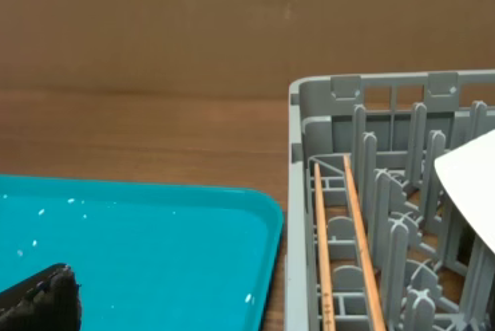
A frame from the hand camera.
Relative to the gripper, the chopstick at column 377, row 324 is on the right.
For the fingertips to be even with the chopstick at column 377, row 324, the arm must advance 10.9 centimetres.
